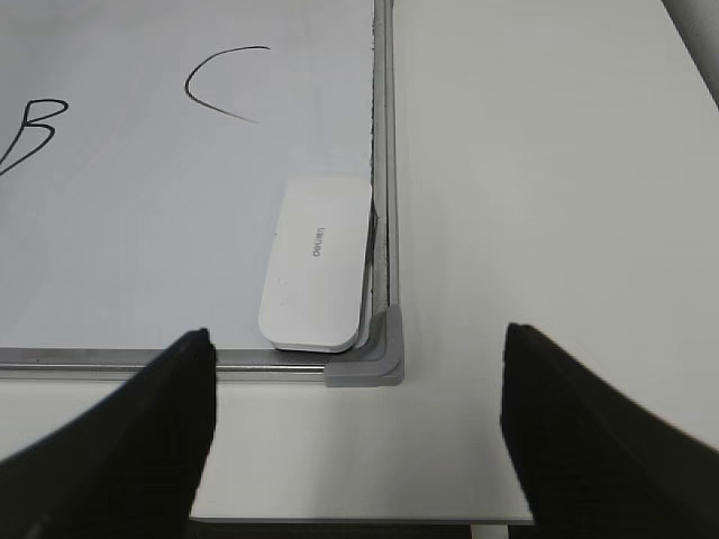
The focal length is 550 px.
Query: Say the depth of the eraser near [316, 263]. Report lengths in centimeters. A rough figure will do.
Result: 34 centimetres.
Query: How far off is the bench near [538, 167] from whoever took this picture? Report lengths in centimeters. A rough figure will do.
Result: 43 centimetres.
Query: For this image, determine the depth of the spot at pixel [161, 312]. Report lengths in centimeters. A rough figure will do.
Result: 36 centimetres.
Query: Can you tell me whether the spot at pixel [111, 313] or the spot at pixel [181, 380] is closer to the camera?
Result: The spot at pixel [181, 380].
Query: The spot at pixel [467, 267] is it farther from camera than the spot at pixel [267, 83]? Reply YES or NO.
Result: NO.
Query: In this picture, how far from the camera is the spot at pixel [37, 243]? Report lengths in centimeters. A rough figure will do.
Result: 39 centimetres.
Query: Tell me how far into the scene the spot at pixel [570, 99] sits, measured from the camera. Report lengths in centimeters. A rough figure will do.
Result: 47 centimetres.
